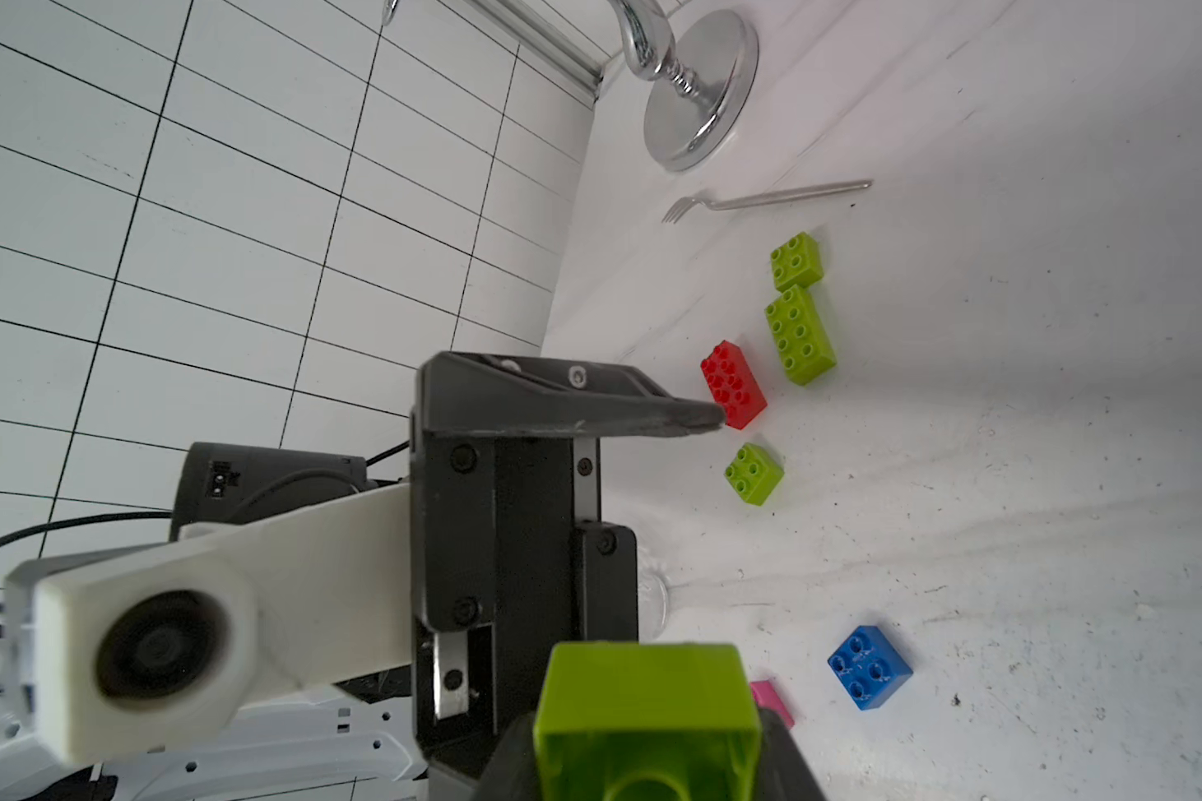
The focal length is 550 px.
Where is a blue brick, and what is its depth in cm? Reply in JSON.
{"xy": [871, 670], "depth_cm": 31.7}
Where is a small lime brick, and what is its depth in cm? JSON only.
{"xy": [756, 472], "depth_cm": 40.7}
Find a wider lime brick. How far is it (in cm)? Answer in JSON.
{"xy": [646, 722], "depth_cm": 7.5}
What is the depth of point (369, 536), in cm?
15.2
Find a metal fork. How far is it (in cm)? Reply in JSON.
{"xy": [684, 205], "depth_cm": 57.5}
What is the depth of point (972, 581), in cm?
30.3
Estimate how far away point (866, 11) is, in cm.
44.7
